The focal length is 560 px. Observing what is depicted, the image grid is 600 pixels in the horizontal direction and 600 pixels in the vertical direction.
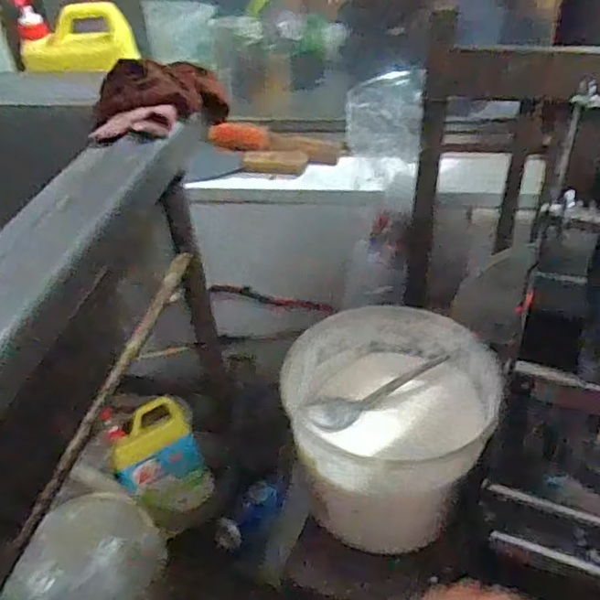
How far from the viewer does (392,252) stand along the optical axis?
2.436ft

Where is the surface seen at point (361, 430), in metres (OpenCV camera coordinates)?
(0.064, 0.136, 0.579)

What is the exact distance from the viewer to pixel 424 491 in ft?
1.64

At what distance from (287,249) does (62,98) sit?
44.8 centimetres

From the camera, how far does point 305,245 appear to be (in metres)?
1.02

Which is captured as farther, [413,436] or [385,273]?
[385,273]

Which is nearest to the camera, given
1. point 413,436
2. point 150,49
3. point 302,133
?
point 413,436

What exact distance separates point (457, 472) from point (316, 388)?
0.19m

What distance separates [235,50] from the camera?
4.365 feet

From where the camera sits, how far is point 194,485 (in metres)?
1.03

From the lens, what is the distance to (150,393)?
102.0 cm

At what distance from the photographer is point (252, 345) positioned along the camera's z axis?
103.3 centimetres

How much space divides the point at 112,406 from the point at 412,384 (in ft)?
1.96

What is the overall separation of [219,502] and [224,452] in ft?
0.30

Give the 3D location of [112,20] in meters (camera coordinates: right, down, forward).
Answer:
(-0.257, -0.384, 0.763)

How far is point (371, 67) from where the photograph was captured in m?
1.47

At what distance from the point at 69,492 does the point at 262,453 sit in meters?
0.34

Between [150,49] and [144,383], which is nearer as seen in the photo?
[144,383]

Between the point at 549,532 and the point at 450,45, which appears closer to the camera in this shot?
the point at 549,532

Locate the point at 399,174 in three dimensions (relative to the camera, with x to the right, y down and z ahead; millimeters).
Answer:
(128, -162, 714)

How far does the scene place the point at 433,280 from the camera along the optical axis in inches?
33.04

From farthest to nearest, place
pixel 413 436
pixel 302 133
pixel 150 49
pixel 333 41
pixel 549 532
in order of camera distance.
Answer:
pixel 333 41
pixel 150 49
pixel 302 133
pixel 413 436
pixel 549 532
